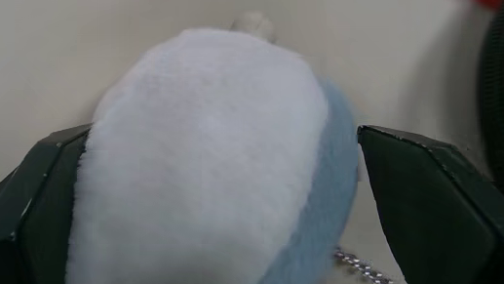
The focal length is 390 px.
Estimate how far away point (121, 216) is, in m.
0.077
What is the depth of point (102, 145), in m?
0.081
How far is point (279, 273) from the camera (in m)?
0.082
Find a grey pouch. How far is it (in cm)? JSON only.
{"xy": [202, 162], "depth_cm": 7.9}
